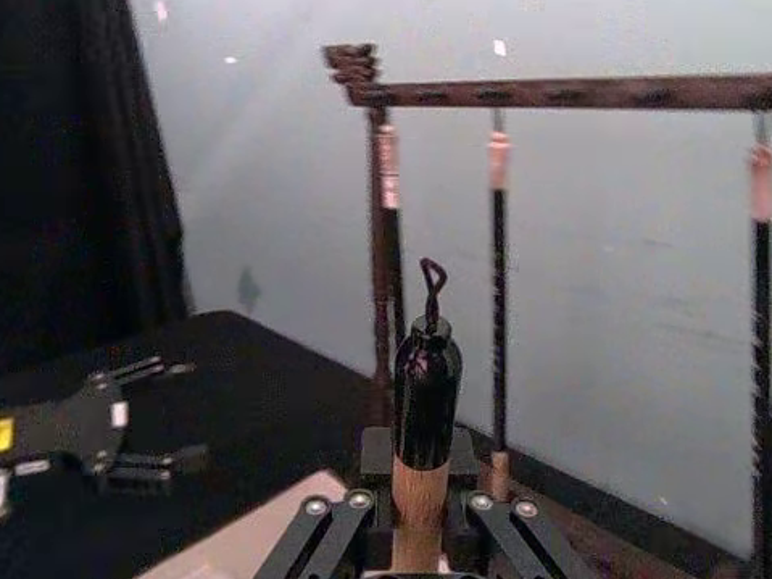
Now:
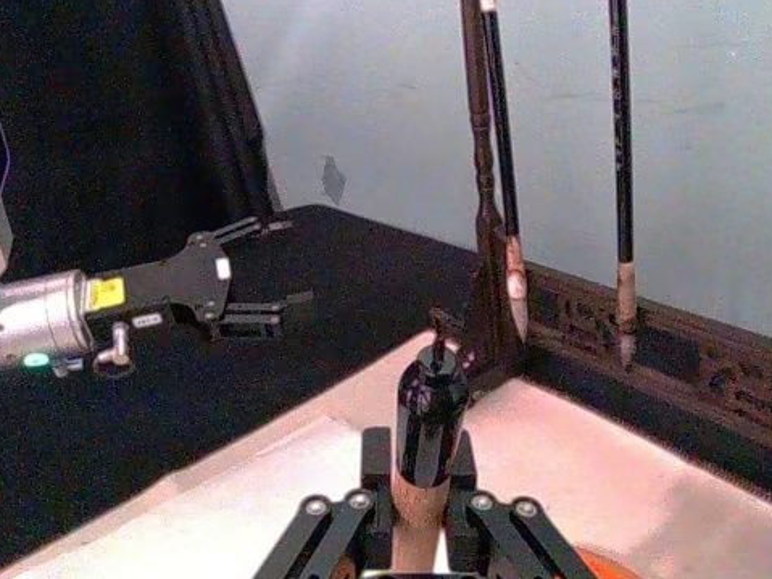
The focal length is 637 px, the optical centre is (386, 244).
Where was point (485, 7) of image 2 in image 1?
[389, 204]
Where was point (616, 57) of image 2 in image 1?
[497, 278]
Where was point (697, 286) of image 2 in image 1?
[574, 445]
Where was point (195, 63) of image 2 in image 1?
[121, 161]
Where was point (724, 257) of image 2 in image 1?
[598, 422]
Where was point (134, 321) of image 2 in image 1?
[18, 468]
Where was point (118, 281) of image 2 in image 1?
[6, 424]
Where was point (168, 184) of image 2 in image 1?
[77, 277]
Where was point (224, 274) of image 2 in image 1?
[120, 421]
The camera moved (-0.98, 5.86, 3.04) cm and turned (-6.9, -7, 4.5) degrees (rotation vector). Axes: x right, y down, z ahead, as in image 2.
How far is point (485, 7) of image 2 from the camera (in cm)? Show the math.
Same point in image 1: (389, 204)
Lens distortion: small
Without the rotation = (389, 204) rotated by (6.9, 7, -4.5) degrees = (462, 122)
Disparity in y = 122 - 7 = 115 px
Pixels from centre = 122 - 244 = -122 px
Depth = (focal length · move down - pixels from centre · move ahead) / disparity = (637 · 5.86 - (-122) · 3.04) / 115 = (3732.82 - (-370.88)) / 115 = 4103.7 / 115 = 35.7 cm
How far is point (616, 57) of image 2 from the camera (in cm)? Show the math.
Same point in image 1: (497, 278)
Lens distortion: small
Without the rotation = (497, 278) rotated by (6.9, 7, -4.5) degrees = (579, 189)
Disparity in y = 189 - 57 = 132 px
Pixels from centre = 189 - 244 = -55 px
Depth = (focal length · move down - pixels from centre · move ahead) / disparity = (637 · 5.86 - (-55) · 3.04) / 132 = (3732.82 - (-167.2)) / 132 = 3900.02 / 132 = 29.5 cm
